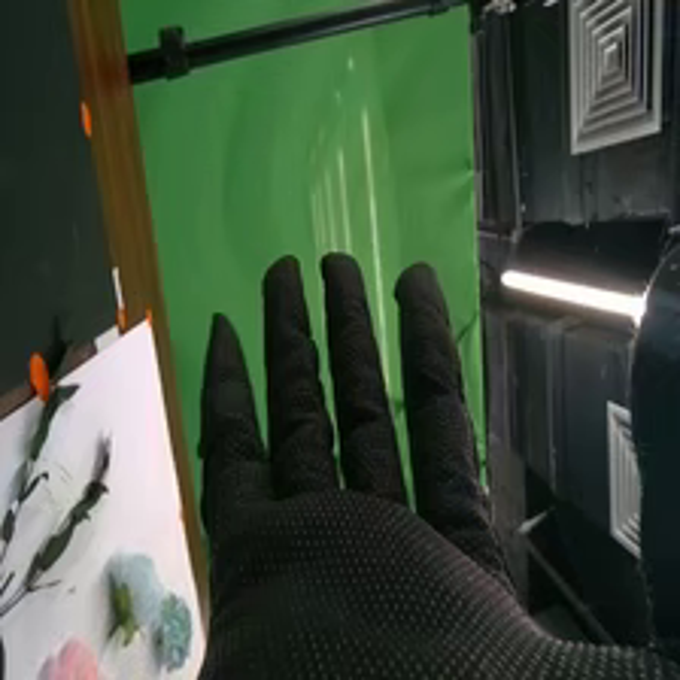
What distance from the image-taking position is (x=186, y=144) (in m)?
1.258

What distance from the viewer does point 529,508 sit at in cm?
242.2

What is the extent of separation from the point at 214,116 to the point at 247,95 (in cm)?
13.0

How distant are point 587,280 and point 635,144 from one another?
1.402 ft

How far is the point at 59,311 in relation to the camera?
26.0cm

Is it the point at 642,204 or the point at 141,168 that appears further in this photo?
the point at 642,204

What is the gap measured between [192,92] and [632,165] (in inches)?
72.84

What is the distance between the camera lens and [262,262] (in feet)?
4.379

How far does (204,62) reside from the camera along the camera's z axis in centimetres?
48.7

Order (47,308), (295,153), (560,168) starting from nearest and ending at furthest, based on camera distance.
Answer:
(47,308)
(295,153)
(560,168)

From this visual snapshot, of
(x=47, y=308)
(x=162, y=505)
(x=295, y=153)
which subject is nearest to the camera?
(x=47, y=308)

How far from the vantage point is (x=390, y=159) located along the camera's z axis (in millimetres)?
1383

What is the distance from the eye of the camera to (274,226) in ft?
4.347

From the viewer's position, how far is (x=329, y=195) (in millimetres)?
1345

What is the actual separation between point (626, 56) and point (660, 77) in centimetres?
13.3

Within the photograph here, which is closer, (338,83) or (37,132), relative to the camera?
(37,132)

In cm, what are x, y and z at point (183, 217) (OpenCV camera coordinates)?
(-60.0, -25.5, 128.3)

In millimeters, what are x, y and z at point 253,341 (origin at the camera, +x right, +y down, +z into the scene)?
(-359, 9, 1370)

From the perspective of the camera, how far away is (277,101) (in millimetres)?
1290

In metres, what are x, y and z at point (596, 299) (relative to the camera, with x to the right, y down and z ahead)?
(1.227, -0.105, 1.649)

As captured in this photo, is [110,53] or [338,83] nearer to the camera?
[110,53]

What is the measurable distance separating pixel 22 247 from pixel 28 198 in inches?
0.96

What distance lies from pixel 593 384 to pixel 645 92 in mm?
823
